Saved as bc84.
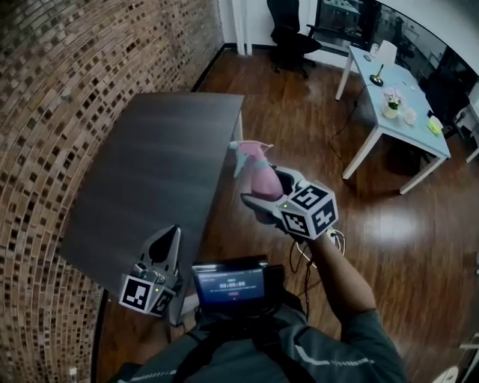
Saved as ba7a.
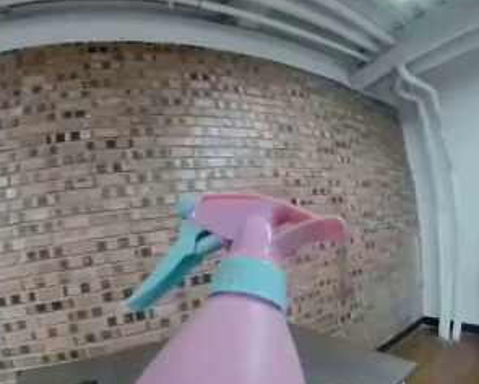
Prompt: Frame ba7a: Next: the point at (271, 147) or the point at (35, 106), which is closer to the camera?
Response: point at (35, 106)

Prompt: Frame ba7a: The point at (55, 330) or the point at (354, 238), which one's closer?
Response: point at (55, 330)

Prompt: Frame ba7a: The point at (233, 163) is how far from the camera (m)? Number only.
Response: 1.42

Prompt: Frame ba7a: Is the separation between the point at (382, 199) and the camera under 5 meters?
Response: yep

